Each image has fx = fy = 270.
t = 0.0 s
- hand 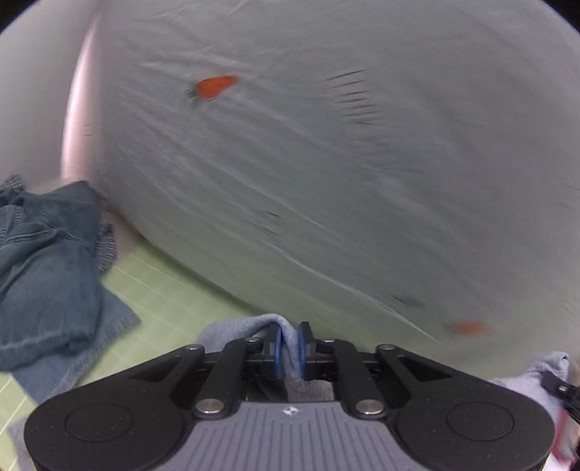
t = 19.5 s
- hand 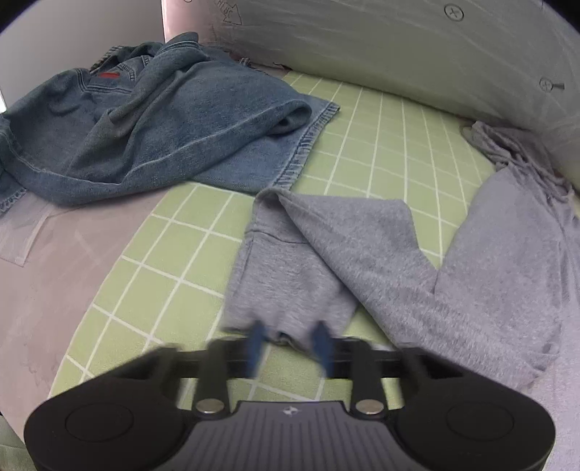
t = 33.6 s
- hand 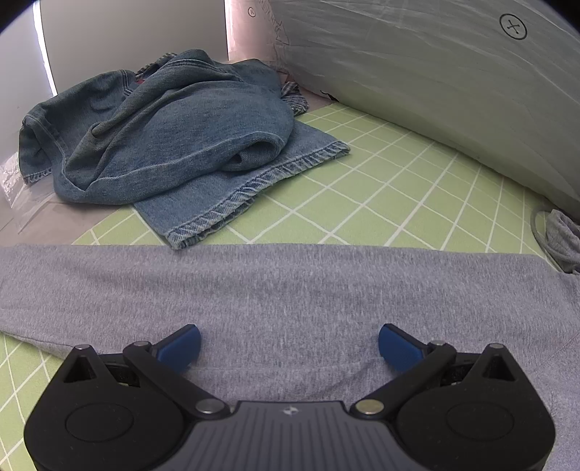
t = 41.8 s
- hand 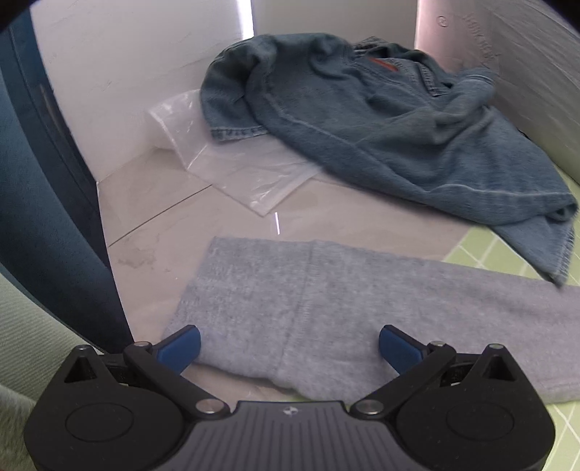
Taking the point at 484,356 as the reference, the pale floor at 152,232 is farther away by 15.6 cm.
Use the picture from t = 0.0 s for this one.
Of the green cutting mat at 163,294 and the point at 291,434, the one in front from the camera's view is the point at 291,434.
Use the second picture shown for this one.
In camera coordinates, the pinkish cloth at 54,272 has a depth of 18.7 cm.
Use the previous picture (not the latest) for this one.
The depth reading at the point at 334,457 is 4.5 cm.
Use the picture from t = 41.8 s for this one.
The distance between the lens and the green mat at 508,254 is 18.6 cm.
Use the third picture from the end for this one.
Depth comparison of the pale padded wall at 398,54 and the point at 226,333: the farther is the pale padded wall at 398,54.
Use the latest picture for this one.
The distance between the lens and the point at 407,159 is 22.0 cm.
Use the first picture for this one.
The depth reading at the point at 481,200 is 21.5 cm.
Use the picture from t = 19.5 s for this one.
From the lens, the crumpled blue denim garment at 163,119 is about 23.5 cm away.
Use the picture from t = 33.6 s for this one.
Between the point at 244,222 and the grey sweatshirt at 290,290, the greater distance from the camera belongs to the point at 244,222.
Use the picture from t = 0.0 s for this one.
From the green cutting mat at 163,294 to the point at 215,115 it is 31.6 cm.
